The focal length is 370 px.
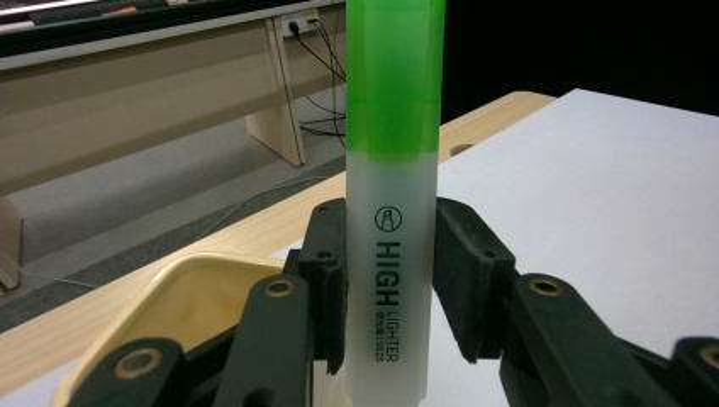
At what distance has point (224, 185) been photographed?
1.810m

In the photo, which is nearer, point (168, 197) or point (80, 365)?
point (80, 365)

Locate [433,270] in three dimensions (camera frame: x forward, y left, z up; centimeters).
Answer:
(9.7, -1.9, -1.7)

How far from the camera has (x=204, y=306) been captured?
7.11 inches

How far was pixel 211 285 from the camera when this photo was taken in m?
0.178

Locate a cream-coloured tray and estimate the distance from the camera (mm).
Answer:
(182, 306), 171 mm

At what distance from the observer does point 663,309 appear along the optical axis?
0.259 metres

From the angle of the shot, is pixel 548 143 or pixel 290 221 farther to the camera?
pixel 548 143

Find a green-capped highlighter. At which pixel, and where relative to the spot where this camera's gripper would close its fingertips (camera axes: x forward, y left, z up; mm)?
[392, 211], offset (-27, 2, 6)

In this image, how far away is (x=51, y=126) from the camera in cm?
129.0

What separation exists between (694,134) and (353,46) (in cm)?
57.3

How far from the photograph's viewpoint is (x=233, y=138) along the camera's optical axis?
88.63 inches

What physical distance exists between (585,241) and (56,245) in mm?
1908

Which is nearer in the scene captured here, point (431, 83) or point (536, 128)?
point (431, 83)

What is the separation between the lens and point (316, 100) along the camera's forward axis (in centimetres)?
212.8

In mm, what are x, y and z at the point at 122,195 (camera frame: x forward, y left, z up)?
(1808, 1171, 40)

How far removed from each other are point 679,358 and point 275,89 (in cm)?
172.4

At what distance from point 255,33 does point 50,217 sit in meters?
1.293

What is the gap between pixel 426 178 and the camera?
86 millimetres
